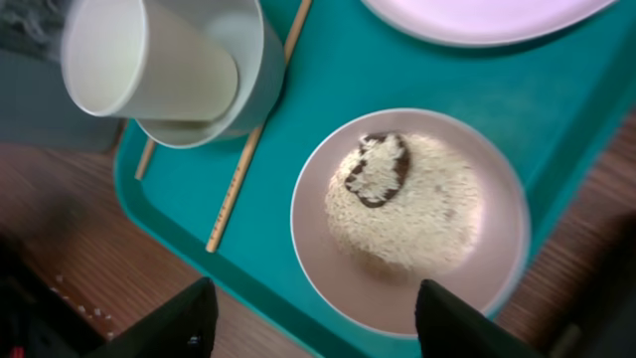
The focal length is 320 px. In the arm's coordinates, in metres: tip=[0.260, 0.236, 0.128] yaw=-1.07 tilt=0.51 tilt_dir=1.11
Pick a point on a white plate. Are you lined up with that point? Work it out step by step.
White plate: at (458, 23)
Where the gripper would land: (371, 230)
Gap right in the picture: about 0.051 m
Gap up in the picture: about 0.126 m
Picture right, in the arm's axes = (cos(yaw), sin(yaw)) = (cos(-1.07), sin(-1.07)) = (0.480, -0.877)
Picture up, in the arm's axes = (-sin(yaw), cos(yaw)) = (0.877, 0.480)
Move = gap right * picture right + gap up * picture up = 0.051 * (0.480, -0.877) + 0.126 * (0.877, 0.480) = (0.135, 0.016) m
Target = tip + move = (0.260, 0.236) + (0.135, 0.016) = (0.395, 0.252) m
Distance to move = sqrt(0.135^2 + 0.016^2) = 0.136 m
Lined up (within 0.02 m)? 0.136 >= 0.02, so no
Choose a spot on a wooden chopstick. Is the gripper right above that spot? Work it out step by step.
Wooden chopstick: at (250, 147)
Where the gripper would land: (371, 230)
Gap right in the picture: about -0.093 m
Gap up in the picture: about 0.054 m
Picture right, in the arm's axes = (cos(yaw), sin(yaw)) = (cos(-1.07), sin(-1.07)) = (0.480, -0.877)
Picture up, in the arm's axes = (-sin(yaw), cos(yaw)) = (0.877, 0.480)
Move = gap right * picture right + gap up * picture up = -0.093 * (0.480, -0.877) + 0.054 * (0.877, 0.480) = (0.003, 0.107) m
Target = tip + move = (0.260, 0.236) + (0.003, 0.107) = (0.263, 0.343) m
Distance to move = sqrt(0.003^2 + 0.107^2) = 0.107 m
Lined up (within 0.02 m)? 0.107 >= 0.02, so no
